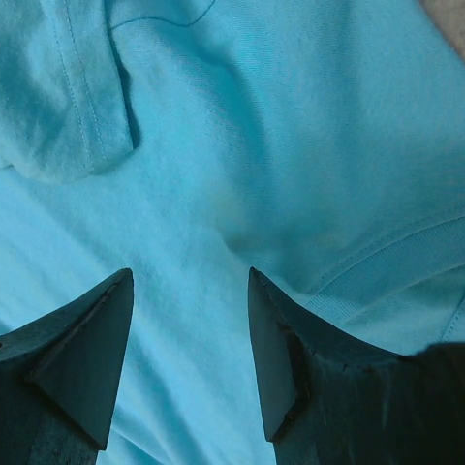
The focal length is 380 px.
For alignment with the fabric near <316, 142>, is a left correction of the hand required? No
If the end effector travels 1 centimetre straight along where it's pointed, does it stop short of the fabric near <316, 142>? Yes
